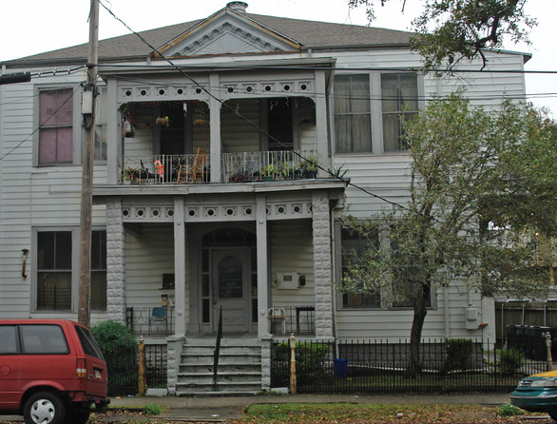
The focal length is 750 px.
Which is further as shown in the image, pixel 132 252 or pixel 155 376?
pixel 132 252

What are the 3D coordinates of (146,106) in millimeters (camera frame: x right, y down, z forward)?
(-3578, -2880, 20354)

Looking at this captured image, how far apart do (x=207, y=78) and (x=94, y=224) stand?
5.01m

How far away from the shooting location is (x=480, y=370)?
18401 millimetres

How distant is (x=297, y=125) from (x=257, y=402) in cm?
825

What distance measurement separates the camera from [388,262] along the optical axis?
15886mm

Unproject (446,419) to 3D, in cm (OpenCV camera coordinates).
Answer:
(281, 349, 1280)

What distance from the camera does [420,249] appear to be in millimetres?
15922

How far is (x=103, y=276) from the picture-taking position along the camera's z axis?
64.9 feet

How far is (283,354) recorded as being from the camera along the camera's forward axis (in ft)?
57.2

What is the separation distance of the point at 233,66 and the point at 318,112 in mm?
2370

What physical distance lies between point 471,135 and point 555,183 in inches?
89.4

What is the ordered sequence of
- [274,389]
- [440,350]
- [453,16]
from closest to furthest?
[453,16]
[274,389]
[440,350]

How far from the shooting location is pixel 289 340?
16877 mm

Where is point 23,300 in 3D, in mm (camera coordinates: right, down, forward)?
(-6880, 2394, 19873)

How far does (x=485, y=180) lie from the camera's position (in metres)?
15.9

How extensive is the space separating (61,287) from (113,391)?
15.5ft

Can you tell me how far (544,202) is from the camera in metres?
16.3

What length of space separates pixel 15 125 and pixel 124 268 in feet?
18.2

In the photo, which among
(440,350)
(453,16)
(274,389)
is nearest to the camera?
(453,16)

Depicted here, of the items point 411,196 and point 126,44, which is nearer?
point 411,196

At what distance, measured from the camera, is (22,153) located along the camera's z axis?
66.5ft
